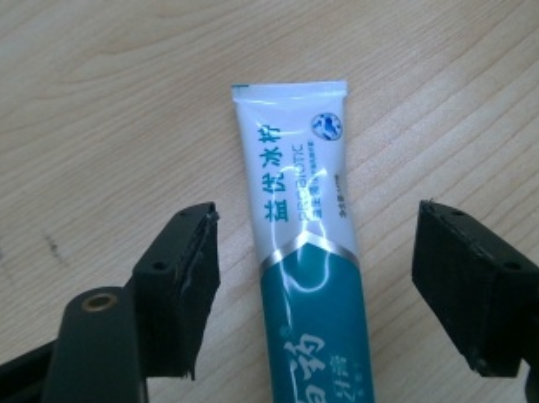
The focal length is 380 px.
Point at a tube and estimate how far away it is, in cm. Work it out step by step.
Position in the image: (303, 216)
Edges: (258, 254), (355, 246)
Span in pixels = √((355 − 258)² + (254 − 246)²) = 97 px
Physical span ≈ 3.4 cm
Depth = focal length × physical span / span in pixels = 380 × 3.4 / 97 = 13.3 cm
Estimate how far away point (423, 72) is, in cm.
15.9
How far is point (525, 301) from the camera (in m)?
0.07
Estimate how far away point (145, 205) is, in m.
0.16
